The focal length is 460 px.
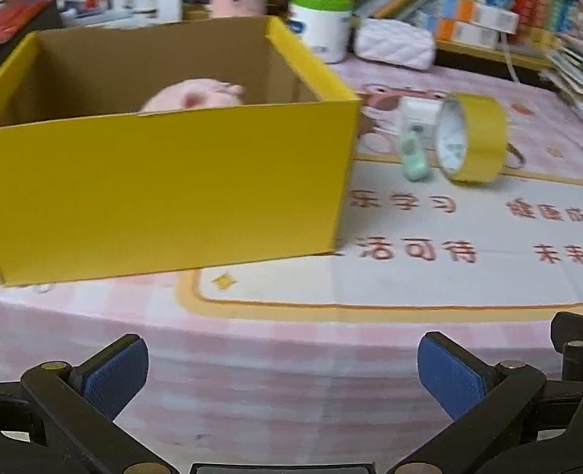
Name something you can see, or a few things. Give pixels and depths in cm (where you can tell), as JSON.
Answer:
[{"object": "pink plush toy", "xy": [190, 97]}, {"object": "yellow cardboard box", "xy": [159, 190], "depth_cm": 26.6}]

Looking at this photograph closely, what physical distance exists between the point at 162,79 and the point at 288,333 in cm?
29.1

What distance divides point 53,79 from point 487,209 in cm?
43.9

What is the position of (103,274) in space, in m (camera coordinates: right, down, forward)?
(-0.127, 0.026, 0.295)

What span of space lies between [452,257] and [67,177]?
11.18 inches

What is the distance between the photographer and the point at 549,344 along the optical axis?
290 millimetres

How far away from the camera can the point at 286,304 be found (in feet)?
0.985

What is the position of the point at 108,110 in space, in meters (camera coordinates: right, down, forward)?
(-0.186, -0.128, 0.433)

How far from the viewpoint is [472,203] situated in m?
0.418

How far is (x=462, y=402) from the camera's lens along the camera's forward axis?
4.25 inches

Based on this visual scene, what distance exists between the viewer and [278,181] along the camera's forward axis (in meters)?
0.285

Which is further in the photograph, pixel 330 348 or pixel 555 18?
pixel 555 18

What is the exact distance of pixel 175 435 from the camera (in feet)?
1.136

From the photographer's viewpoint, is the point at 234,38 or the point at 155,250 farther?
the point at 234,38

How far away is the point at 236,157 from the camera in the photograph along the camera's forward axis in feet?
0.869

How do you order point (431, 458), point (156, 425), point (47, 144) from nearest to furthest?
point (431, 458), point (47, 144), point (156, 425)

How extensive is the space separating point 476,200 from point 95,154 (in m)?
0.341

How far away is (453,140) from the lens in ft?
1.483
